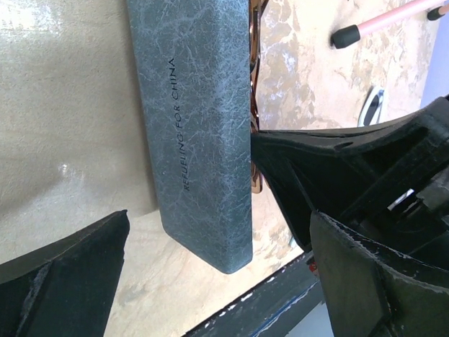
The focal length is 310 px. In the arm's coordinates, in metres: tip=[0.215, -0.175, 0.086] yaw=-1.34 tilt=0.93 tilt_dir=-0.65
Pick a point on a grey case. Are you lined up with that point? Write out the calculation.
Grey case: pixel (189, 24)
Going straight down, the gripper lands at: (208, 212)
Gap right in the picture ≈ -0.007 m
Gap up in the picture ≈ 0.085 m
Picture right, in the arm's axes = (cos(yaw), sin(yaw)) = (cos(-1.34), sin(-1.34)) = (0.229, -0.973)
Picture up, in the arm's axes = (-sin(yaw), cos(yaw)) = (0.973, 0.229)
Move = gap right · picture right + gap up · picture up = -0.007 · (0.229, -0.973) + 0.085 · (0.973, 0.229) = (0.081, 0.026) m
New position = tip + move = (0.215, -0.175) + (0.081, 0.026) = (0.296, -0.149) m
Distance to move = √(0.081² + 0.026²) = 0.085 m
Lined up (within 0.02 m)? 0.085 ≥ 0.02, so no
